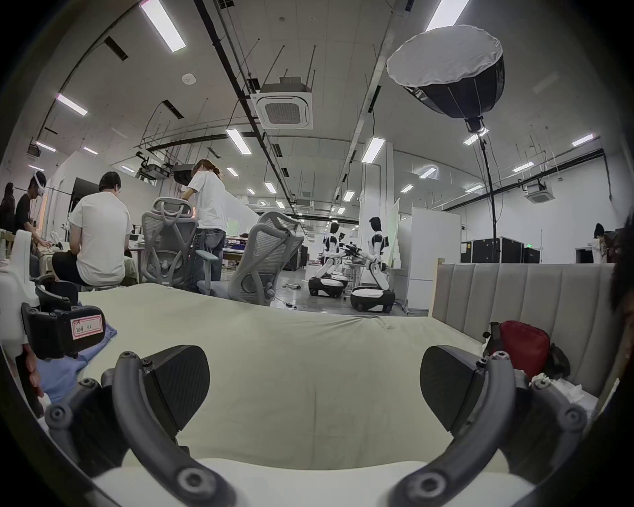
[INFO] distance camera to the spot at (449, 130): 403cm.
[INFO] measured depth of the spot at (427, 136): 462cm.
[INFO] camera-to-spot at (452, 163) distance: 564cm.
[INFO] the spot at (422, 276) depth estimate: 280cm.
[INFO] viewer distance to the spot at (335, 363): 51cm.
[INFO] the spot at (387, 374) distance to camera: 45cm.
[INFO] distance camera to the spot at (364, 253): 280cm.
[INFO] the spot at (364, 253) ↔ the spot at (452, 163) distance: 644cm.
